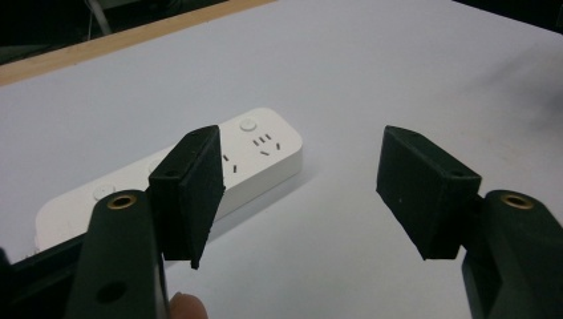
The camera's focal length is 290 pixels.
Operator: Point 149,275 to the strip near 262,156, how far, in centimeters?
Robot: 18.9 centimeters or so.
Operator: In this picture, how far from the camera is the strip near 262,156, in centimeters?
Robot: It's roughly 24.0 centimeters from the lens.
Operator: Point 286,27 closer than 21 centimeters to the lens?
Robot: No
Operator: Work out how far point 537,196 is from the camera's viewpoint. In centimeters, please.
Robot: I'd say 25.2 centimeters.
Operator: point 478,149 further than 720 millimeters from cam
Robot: No
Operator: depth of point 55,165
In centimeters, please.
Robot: It's about 27.3 centimeters away.
